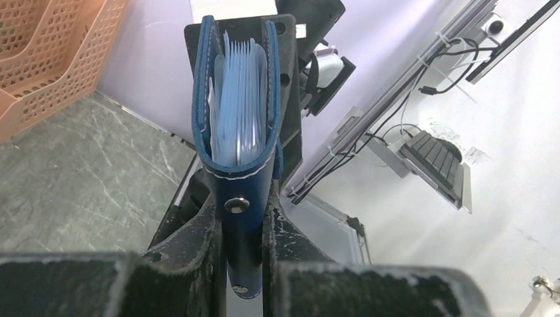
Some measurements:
Question: Could you estimate how far the spot at pixel <168, 200> is from the camera in inches? Round it. Just the number.
Answer: 26

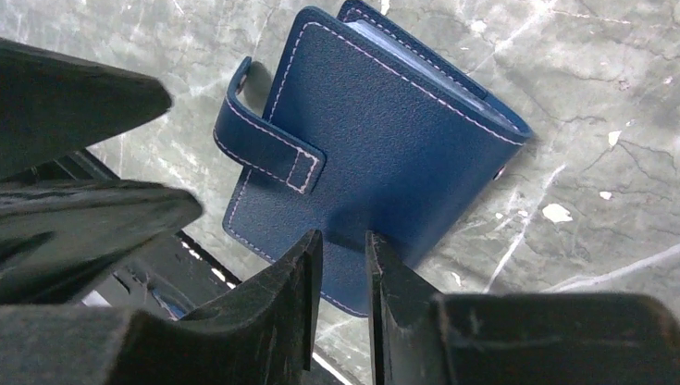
Question: Could you estimate how far the spot at pixel <60, 191> is from the camera in inches? Round it. Just the number.
Answer: 4

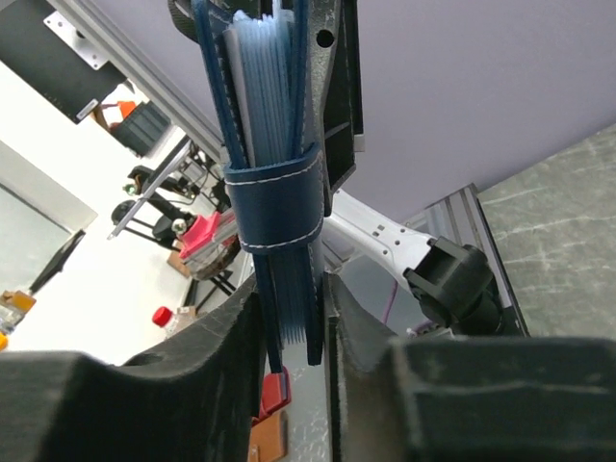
Question: Could you estimate how far the spot at pixel <552, 206> is from the camera in inches? Round it. Just the number.
Answer: 24

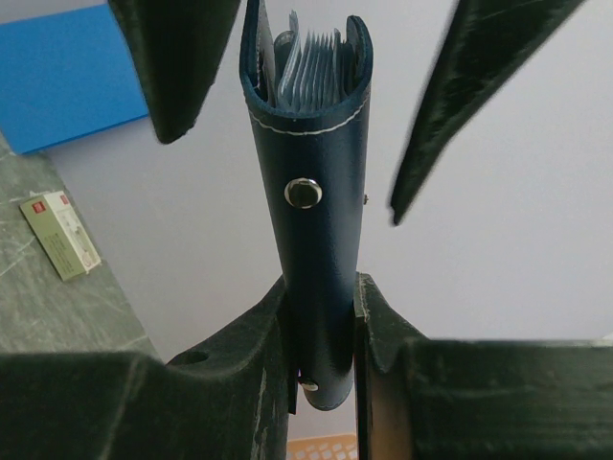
Question: Could you estimate how far the spot at pixel <285, 73> is from the camera in inches? Round it. Just the number.
Answer: 3

